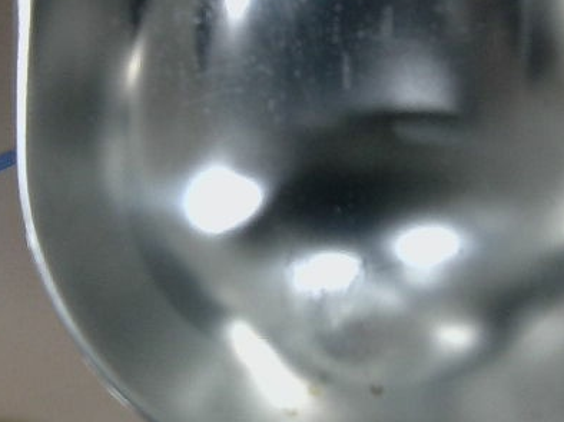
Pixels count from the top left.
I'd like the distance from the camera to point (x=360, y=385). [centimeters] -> 14.7 centimeters
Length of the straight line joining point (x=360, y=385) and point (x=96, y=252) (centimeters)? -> 6.9 centimeters
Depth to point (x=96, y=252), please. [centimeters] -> 15.9 centimeters
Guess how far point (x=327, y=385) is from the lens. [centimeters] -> 14.7 centimeters
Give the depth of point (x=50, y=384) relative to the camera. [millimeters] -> 523 millimeters
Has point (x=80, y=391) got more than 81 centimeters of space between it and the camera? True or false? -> false
